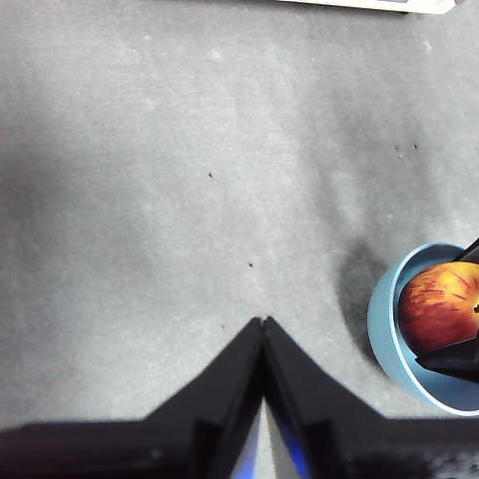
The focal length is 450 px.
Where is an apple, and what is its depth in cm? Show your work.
Pixel: (446, 299)
Edges: (444, 263), (461, 340)
Size in pixels = √((461 - 444)² + (340 - 263)²) = 79 px
Actual size ≈ 5.1 cm
Distance from the camera = focal length · actual size / size in pixels = 450 · 5.1 / 79 = 29.1 cm
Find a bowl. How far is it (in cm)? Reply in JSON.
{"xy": [457, 396], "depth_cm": 32.4}
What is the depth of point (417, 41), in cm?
47.9
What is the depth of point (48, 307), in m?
0.265
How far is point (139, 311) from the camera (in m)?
0.286
